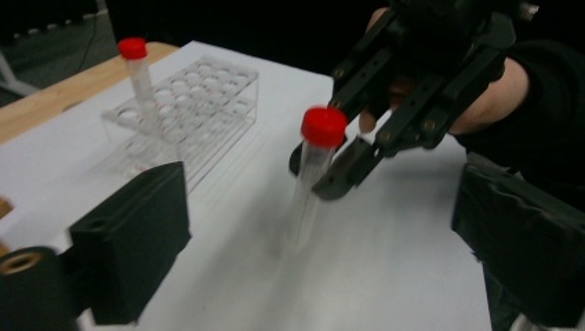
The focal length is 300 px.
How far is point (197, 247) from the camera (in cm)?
25.8
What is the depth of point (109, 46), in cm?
190.8
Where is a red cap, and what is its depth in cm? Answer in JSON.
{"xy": [323, 120], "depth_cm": 14.1}
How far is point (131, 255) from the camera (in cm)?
6.8
